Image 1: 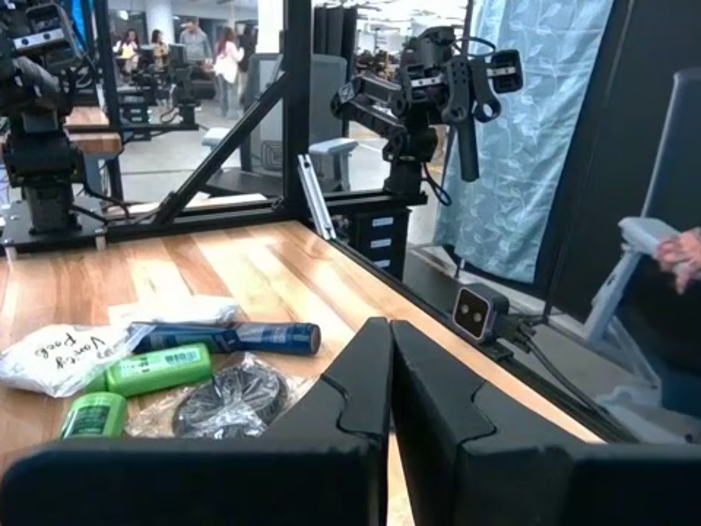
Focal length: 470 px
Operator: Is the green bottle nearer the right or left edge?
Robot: left
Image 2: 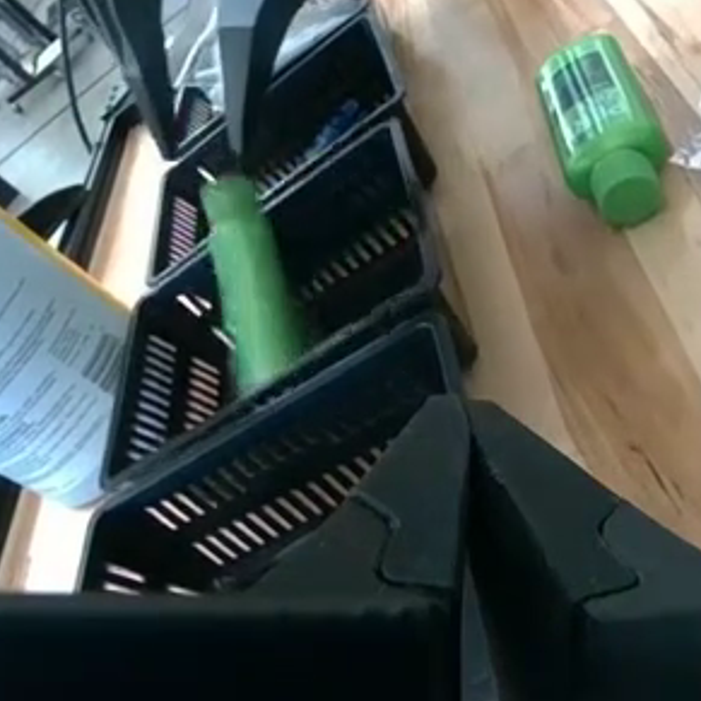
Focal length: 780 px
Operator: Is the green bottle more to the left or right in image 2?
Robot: right
